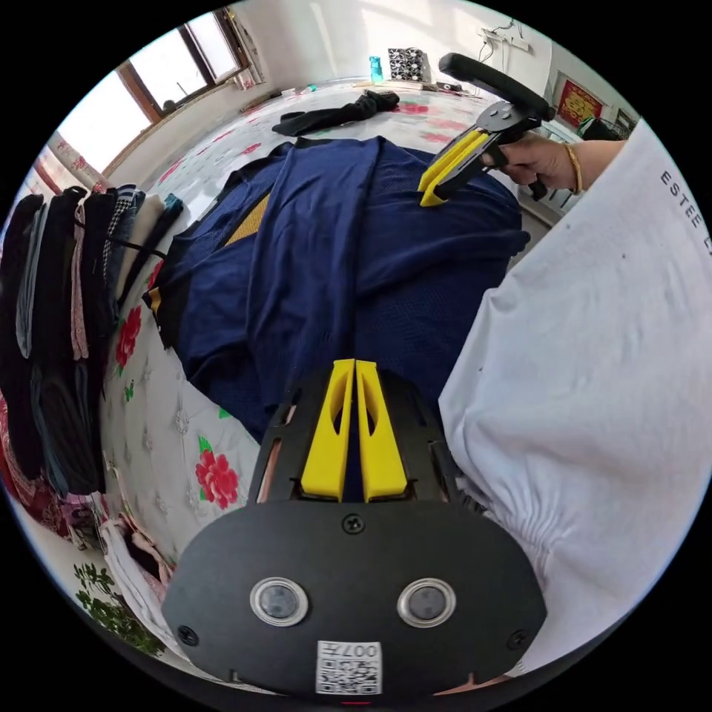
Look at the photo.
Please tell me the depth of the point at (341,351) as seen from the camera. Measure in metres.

0.255 metres

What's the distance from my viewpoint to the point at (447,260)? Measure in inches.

10.3 inches

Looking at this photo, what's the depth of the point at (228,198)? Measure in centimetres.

40.0 centimetres

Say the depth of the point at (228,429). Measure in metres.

0.274 metres

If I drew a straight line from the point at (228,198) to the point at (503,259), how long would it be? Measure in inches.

26.8 inches

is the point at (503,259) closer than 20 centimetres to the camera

No

